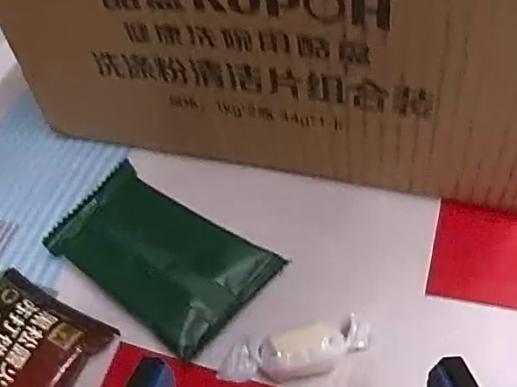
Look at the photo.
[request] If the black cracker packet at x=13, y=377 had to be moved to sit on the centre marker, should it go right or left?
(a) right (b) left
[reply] (a) right
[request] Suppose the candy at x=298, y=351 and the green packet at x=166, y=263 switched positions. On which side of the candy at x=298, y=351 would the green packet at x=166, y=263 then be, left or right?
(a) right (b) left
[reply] (a) right
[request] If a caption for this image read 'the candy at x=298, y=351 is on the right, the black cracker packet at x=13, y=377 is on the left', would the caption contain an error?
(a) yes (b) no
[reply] (b) no
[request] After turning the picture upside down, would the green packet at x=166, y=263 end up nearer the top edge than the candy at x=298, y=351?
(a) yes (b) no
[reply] (b) no
